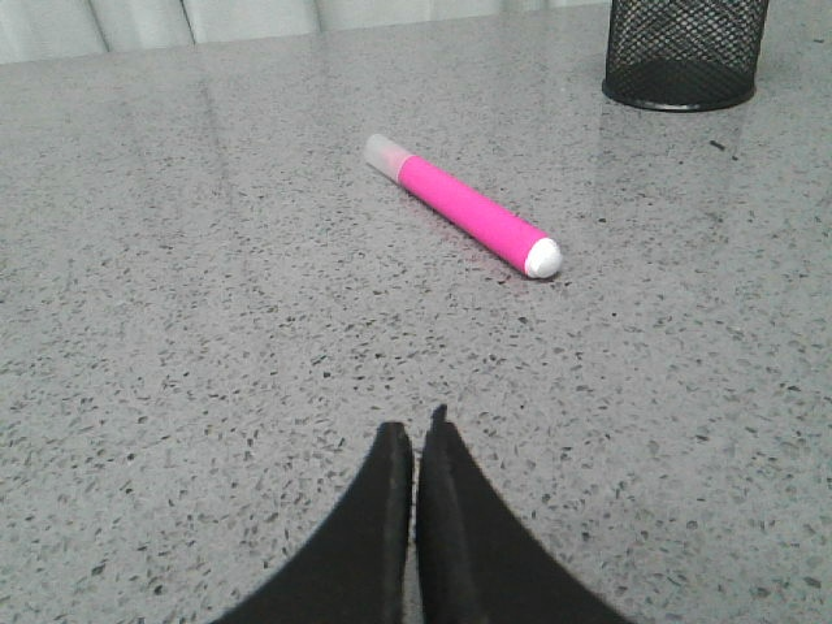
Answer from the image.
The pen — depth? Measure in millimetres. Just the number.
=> 257
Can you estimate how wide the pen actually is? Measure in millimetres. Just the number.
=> 16
